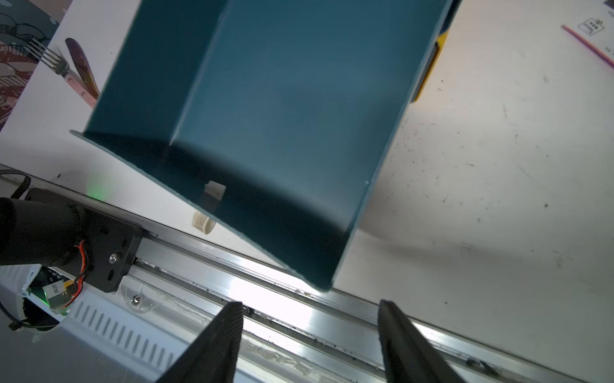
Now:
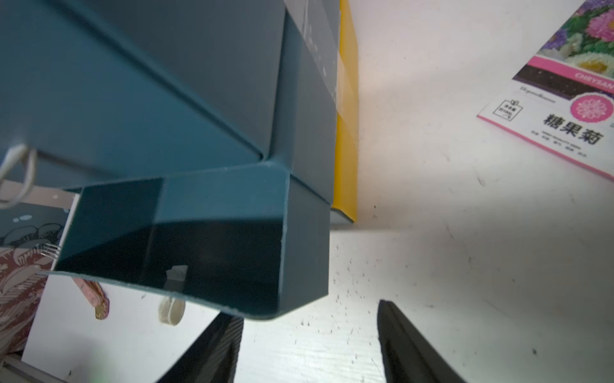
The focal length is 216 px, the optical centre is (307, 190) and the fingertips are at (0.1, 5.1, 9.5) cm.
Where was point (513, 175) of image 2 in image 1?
[576, 80]
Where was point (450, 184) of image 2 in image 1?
[518, 77]
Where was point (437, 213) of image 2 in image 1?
[499, 97]
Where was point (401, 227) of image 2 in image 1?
[462, 102]
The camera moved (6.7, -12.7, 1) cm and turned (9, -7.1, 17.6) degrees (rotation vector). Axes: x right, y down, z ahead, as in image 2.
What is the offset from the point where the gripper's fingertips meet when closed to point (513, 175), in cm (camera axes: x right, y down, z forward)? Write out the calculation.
Same point in image 1: (576, 80)
Lens distortion: small
Corrected for the turn = (576, 80) rotated by (-9, 7.1, -17.6) degrees = (575, 23)
Disparity in y = 23 − 175 = -152 px
Pixels from centre = 23 − 190 = -167 px
Depth = (focal length × move down − pixels from centre × move ahead) / disparity = (216 × (-12.7) − (-167) × 1) / (-152) = (-2743.2 − (-167)) / (-152) = -2576.2 / (-152) = 16.9 cm
Right of the camera = (x − centre x) × depth / focal length = (513 − 307) × 16.9 / 216 = 16.1 cm
Down from the camera = (y − centre y) × depth / focal length = (175 − 190) × 16.9 / 216 = -1.2 cm
From the fingertips = (right, down, depth) − fingertips = (16.1, -1.2, 16.9) − (0.1, 5.1, 9.5) = (16.0, -6.3, 7.4) cm
If I closed now, would that point be between the fingertips? no
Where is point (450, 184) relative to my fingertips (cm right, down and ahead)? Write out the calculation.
Same point in image 1: (518, 77)
Lens distortion: small
Corrected for the turn = (518, 77) rotated by (-9, 7.1, -17.6) degrees = (510, 44)
Disparity in y = 44 − 184 = -140 px
Pixels from centre = 44 − 190 = -146 px
Depth = (focal length × move down − pixels from centre × move ahead) / disparity = (216 × (-12.7) − (-146) × 1) / (-140) = (-2743.2 − (-146)) / (-140) = -2597.2 / (-140) = 18.6 cm
Right of the camera = (x − centre x) × depth / focal length = (450 − 307) × 18.6 / 216 = 12.3 cm
Down from the camera = (y − centre y) × depth / focal length = (184 − 190) × 18.6 / 216 = -0.5 cm
From the fingertips = (right, down, depth) − fingertips = (12.3, -0.5, 18.6) − (0.1, 5.1, 9.5) = (12.2, -5.6, 9.1) cm
If I closed now, would that point be between the fingertips? no
